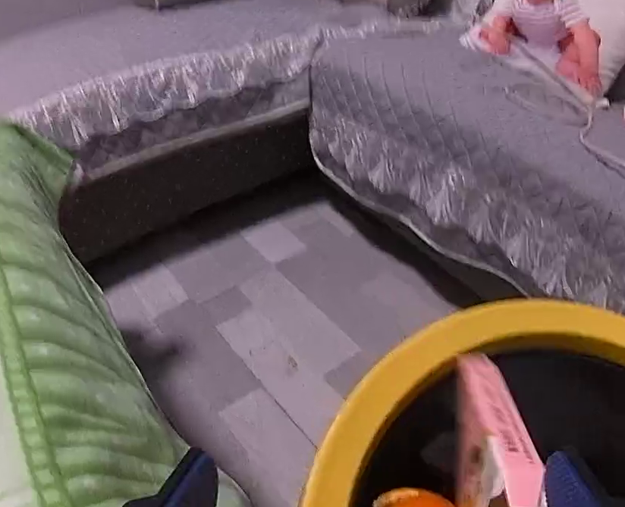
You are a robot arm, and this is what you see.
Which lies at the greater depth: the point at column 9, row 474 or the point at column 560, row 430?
the point at column 560, row 430
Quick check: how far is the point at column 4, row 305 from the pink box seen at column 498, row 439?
0.243 metres
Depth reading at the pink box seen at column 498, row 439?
0.137 metres
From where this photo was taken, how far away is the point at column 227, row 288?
0.992 metres
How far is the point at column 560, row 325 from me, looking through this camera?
0.224 metres
